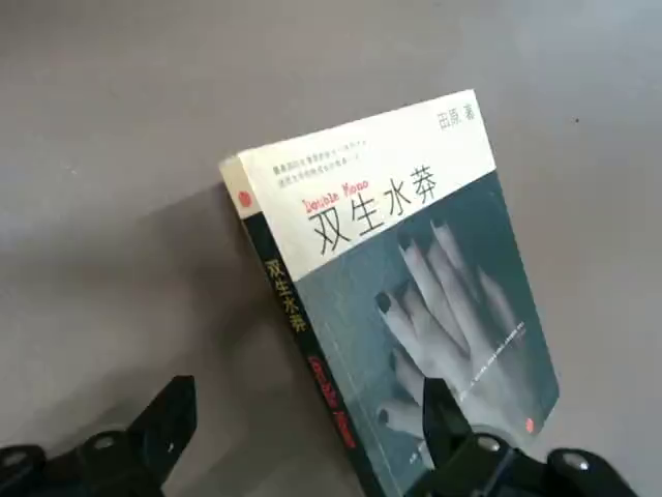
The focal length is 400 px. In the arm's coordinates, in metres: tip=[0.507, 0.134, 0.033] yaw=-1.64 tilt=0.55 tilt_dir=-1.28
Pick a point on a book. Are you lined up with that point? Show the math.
Book: at (375, 217)
Going straight down, the gripper lands at: (311, 384)
Error right in the picture ~ 0.033 m
Error up in the picture ~ 0.067 m
Picture right, in the arm's axes = (cos(yaw), sin(yaw)) = (cos(-1.64), sin(-1.64)) = (-0.069, -0.998)
Picture up, in the arm's axes = (-sin(yaw), cos(yaw)) = (0.998, -0.069)
Move = error right * picture right + error up * picture up = 0.033 * (-0.069, -0.998) + 0.067 * (0.998, -0.069) = (0.065, -0.038) m
New position = tip + move = (0.507, 0.134) + (0.065, -0.038) = (0.572, 0.096) m
Length of the move = sqrt(0.065**2 + (-0.038)**2) = 0.075 m
Lined up (within 0.02 m)? 0.075 >= 0.02, so no
